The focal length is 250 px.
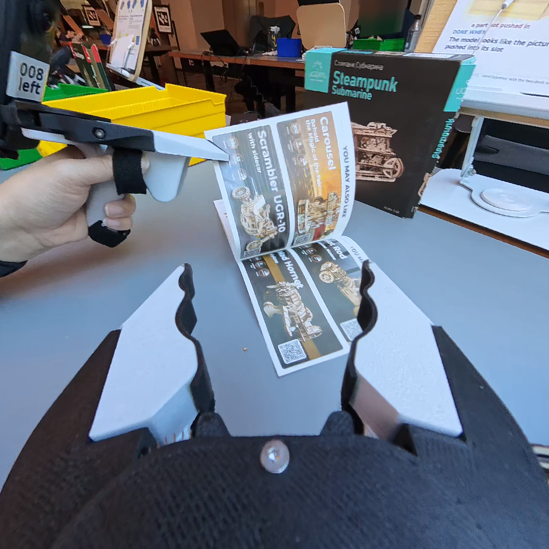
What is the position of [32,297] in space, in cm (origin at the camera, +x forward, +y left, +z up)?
(26.7, 25.2, -2.5)

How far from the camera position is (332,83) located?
0.328m

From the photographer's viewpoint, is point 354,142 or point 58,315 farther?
point 354,142

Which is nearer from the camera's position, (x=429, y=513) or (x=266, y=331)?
(x=429, y=513)

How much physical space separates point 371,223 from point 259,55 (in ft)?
8.279

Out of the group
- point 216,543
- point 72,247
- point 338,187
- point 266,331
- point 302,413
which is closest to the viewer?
point 216,543

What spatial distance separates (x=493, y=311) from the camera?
23.8cm

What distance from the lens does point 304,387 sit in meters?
0.192

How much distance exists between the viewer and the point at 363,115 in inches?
12.66

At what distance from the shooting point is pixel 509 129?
2.921 ft

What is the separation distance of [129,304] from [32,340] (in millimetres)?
83

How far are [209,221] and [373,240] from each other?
22.6 cm

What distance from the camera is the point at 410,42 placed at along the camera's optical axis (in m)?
1.594

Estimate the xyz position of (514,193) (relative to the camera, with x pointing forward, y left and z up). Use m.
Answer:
(0.381, -0.367, 0.124)

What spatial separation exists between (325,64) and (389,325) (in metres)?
0.367

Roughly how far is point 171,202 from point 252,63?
210.7cm

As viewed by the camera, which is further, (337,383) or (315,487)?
(337,383)

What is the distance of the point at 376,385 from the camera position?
2.61 inches

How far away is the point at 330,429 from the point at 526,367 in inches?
9.48

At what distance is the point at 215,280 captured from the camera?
0.279 m

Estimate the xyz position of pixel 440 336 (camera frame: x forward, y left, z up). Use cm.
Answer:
(8.1, -5.5, -2.1)

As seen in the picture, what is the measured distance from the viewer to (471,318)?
233 millimetres

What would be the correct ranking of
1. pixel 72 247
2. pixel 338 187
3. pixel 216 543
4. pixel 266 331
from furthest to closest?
pixel 72 247 > pixel 338 187 > pixel 266 331 > pixel 216 543
